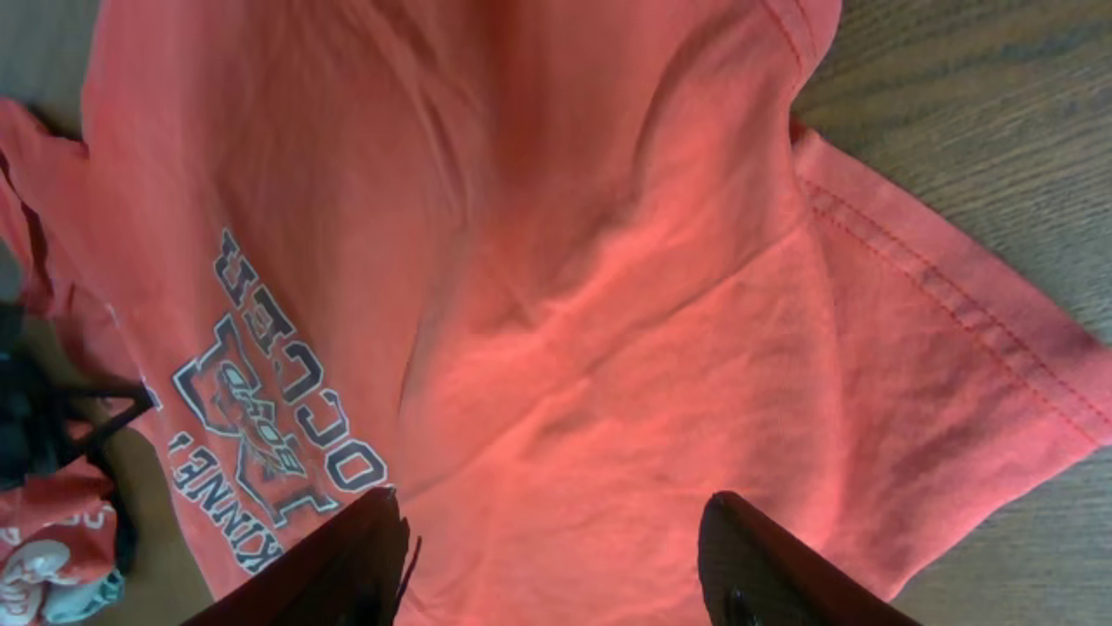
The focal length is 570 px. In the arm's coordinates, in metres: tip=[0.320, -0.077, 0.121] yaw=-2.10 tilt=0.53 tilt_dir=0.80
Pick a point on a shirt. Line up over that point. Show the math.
Shirt: at (469, 253)
Spot straight below the gripper: (734, 313)
Gap right in the picture ≈ -0.119 m
Gap up in the picture ≈ 0.009 m
Picture right, in the arm's axes = (cos(yaw), sin(yaw)) = (cos(-2.10), sin(-2.10)) = (-0.505, -0.863)
Picture up, in the arm's axes = (-sin(yaw), cos(yaw)) = (0.863, -0.505)
Move = gap right × picture right + gap up × picture up = -0.119 × (-0.505, -0.863) + 0.009 × (0.863, -0.505) = (0.068, 0.098) m
Target = tip + move = (0.320, -0.077) + (0.068, 0.098) = (0.388, 0.021) m
Length of the move = √(0.068² + 0.098²) = 0.119 m
Lined up before the move (within 0.02 m)? 0.119 ≥ 0.02, so no
